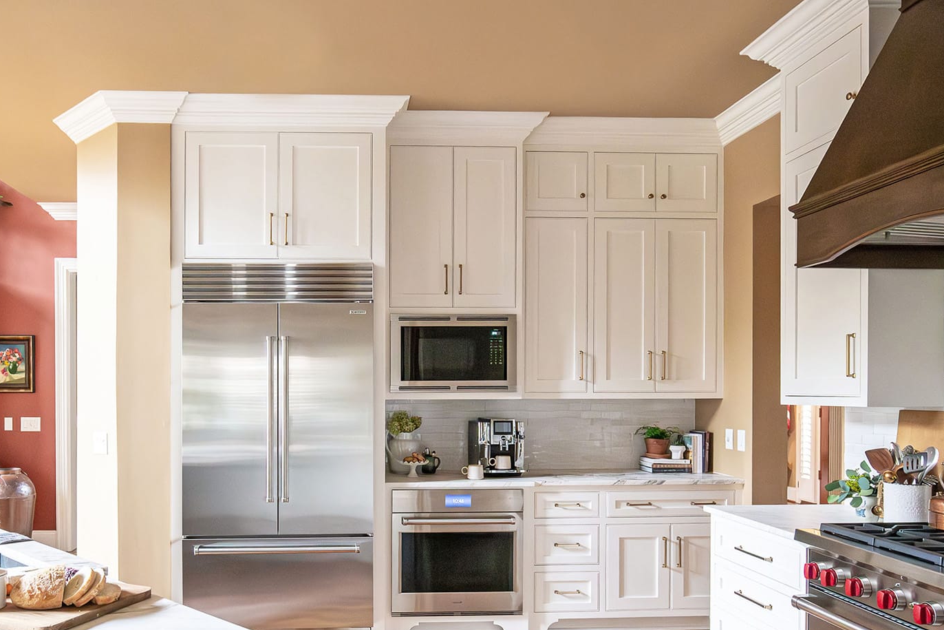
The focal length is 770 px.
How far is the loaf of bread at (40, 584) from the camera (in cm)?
170.8
